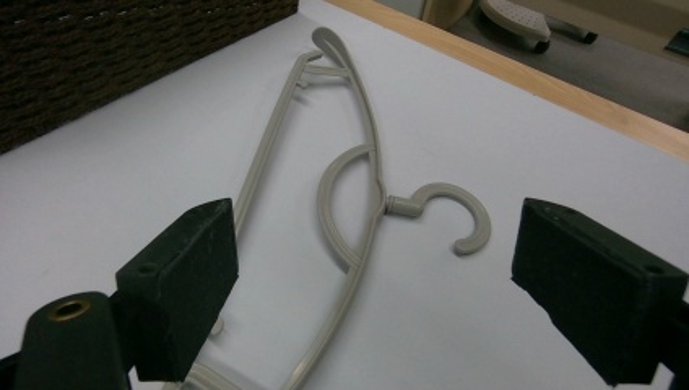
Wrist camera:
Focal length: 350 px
### Between the spot at column 465, row 98 and the spot at column 397, row 231, what's closest to the camera?
The spot at column 397, row 231 is in front.

### I need to know: is the spot at column 101, row 189 over 47 cm from the camera? (Y/N)
N.

### Does the spot at column 86, row 268 appear closer to the camera than the spot at column 83, row 145 in this picture? (Y/N)
Y.

### What is the Euclidean distance between the spot at column 397, row 231 and the spot at column 101, row 189, in cm? No need to be exact.
Estimated: 22 cm.

### distance from camera to the spot at column 545, row 137, in cm? No need to be exact.
I'd estimate 34 cm.

